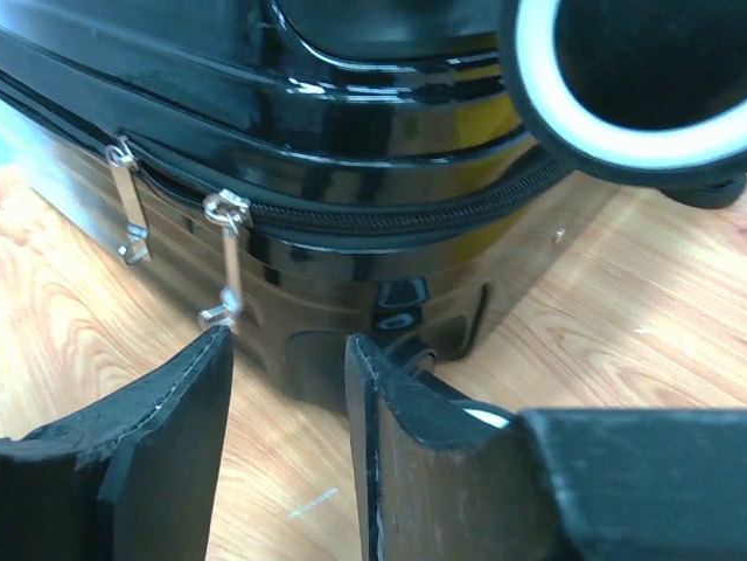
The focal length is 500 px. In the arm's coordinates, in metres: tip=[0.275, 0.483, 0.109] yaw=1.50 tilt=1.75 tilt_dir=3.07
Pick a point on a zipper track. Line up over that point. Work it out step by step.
Zipper track: at (482, 207)
Where the gripper would land: (302, 490)
Gap right in the image ≈ 0.059 m
Gap up in the image ≈ 0.023 m
Image right, in the arm's axes = (cos(yaw), sin(yaw)) = (cos(1.50), sin(1.50)) = (0.071, 0.997)
Image up, in the arm's axes = (-sin(yaw), cos(yaw)) = (-0.997, 0.071)
Move = gap right * image right + gap up * image up = 0.059 * (0.071, 0.997) + 0.023 * (-0.997, 0.071) = (-0.019, 0.060) m
New position = tip + move = (0.275, 0.483) + (-0.019, 0.060) = (0.256, 0.543) m
Distance to move = sqrt((-0.019)^2 + 0.060^2) = 0.063 m
Lined up to begin with (within 0.02 m)? 0.063 >= 0.02, so no
